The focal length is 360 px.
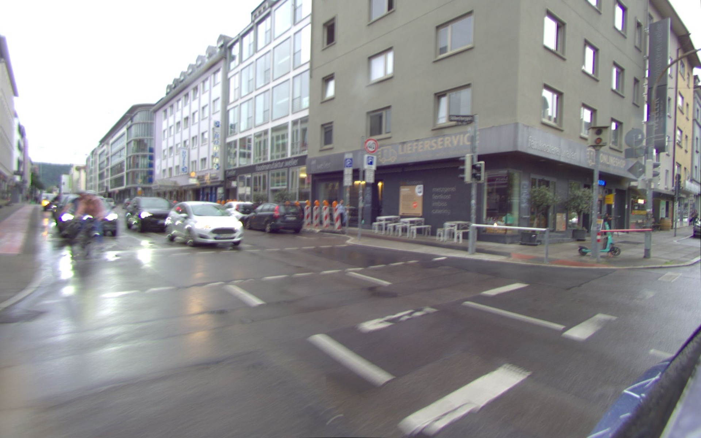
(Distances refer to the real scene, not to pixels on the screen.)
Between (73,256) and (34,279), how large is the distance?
3.27m

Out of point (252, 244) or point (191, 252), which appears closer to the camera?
point (191, 252)

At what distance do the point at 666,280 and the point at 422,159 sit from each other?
996cm

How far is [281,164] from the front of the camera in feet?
90.6

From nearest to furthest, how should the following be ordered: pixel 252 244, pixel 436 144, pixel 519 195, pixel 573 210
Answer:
pixel 252 244 < pixel 519 195 < pixel 436 144 < pixel 573 210

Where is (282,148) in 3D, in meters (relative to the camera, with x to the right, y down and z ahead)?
(-5.20, -5.24, 29.85)

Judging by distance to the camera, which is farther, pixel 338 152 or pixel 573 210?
pixel 338 152

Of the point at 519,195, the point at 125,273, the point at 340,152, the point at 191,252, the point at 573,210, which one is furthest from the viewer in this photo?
the point at 340,152

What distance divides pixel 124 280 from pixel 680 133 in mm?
40750

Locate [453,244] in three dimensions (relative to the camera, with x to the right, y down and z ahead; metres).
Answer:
(4.16, 1.11, 13.98)

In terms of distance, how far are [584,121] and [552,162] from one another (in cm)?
335

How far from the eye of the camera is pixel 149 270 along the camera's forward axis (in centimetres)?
794

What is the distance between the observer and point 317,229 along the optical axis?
21112mm

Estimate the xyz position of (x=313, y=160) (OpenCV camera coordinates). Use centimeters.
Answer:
(-211, -336, 2329)

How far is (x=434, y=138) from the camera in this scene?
16.1m

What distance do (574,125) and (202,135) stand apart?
3676 cm

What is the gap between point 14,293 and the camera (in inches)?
224

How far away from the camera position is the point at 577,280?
7.89 metres

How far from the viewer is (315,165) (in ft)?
75.2

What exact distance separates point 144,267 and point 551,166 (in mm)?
16350

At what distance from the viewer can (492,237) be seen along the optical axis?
1474cm

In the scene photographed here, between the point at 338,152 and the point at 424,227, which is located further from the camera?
the point at 338,152

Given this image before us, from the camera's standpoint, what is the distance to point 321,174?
904 inches
